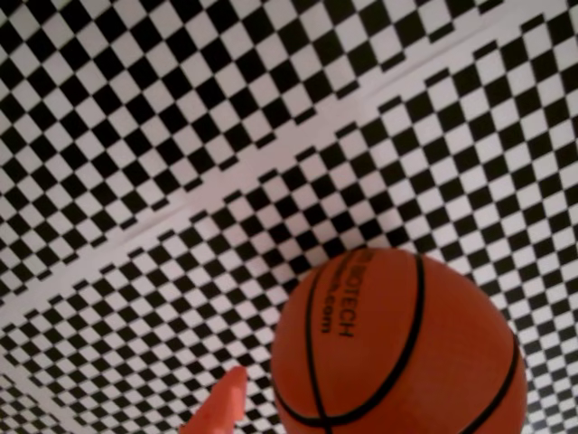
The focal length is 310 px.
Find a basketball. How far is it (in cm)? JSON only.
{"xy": [397, 348], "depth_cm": 5.6}
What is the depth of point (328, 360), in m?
0.060
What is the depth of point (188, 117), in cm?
8.7
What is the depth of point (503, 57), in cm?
7.9
